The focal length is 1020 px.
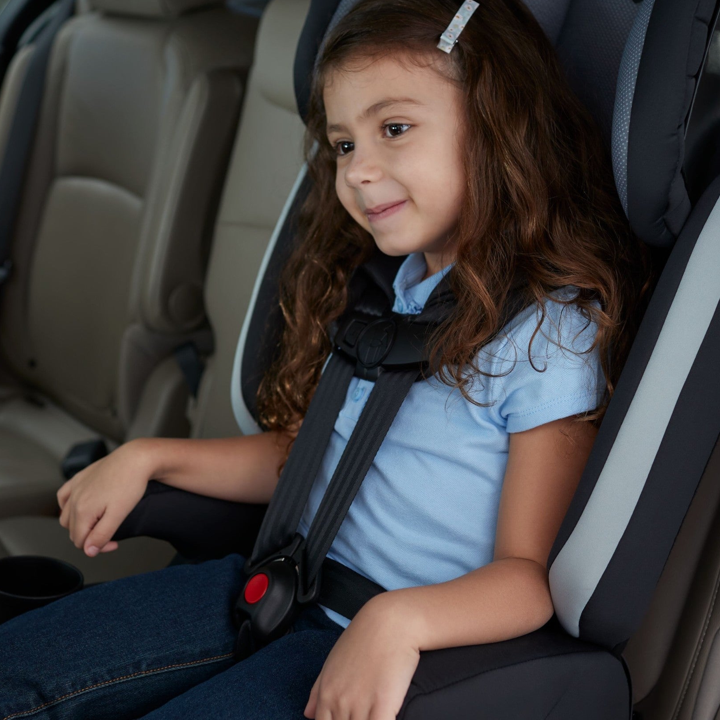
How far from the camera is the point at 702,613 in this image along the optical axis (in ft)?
3.67

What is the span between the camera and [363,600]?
1.10m

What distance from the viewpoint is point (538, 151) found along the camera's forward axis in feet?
3.61

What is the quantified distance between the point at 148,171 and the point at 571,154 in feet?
3.74

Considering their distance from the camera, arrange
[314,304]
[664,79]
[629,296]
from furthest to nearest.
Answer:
[314,304] → [629,296] → [664,79]

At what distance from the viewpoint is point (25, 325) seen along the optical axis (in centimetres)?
235

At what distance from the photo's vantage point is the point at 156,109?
2.02 meters

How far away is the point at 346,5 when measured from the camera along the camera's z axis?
3.98 feet

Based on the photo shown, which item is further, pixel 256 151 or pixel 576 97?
pixel 256 151

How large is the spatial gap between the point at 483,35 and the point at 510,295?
11.3 inches

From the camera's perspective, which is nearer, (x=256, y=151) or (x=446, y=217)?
(x=446, y=217)

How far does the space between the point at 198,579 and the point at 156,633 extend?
0.35 ft

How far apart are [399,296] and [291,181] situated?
50 centimetres

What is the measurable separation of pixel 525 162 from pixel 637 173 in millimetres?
182

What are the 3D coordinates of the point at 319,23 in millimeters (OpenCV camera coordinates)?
(-50, -413, 1236)

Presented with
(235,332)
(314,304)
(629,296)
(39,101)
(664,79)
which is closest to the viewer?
(664,79)

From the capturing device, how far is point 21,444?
212 cm

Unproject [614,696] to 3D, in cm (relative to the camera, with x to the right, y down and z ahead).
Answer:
(23, 31, 95)

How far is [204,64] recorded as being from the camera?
1936mm

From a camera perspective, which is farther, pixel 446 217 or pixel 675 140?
pixel 446 217

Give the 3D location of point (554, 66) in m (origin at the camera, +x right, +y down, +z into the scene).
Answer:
(0.22, -0.33, 1.14)

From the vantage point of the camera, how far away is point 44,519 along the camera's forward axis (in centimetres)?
169

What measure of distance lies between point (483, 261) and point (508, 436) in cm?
19
